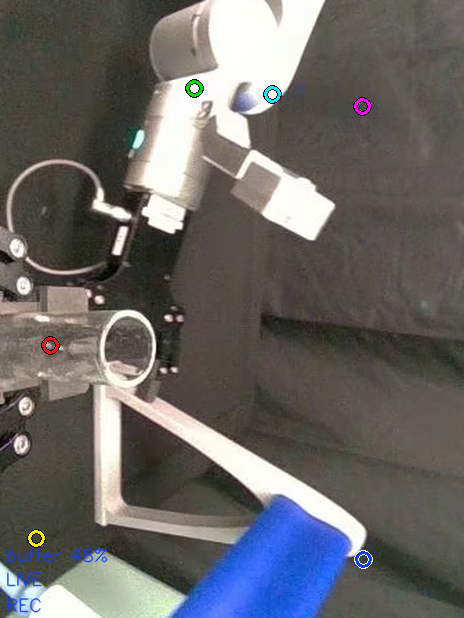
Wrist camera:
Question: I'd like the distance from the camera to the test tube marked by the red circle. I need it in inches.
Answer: about 5.9in

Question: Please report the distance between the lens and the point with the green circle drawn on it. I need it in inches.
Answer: about 14.7in

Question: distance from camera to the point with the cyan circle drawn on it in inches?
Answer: about 16.5in

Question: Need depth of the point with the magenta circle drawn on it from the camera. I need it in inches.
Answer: about 29.4in

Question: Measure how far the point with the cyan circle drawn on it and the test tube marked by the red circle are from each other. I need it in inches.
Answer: about 13.1in

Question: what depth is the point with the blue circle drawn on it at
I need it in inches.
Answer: about 30.7in

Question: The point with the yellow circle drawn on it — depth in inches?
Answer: about 20.3in

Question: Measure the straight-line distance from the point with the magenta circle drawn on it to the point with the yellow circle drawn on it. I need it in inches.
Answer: about 26.0in

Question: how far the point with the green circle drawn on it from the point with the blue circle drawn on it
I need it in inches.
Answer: about 27.2in

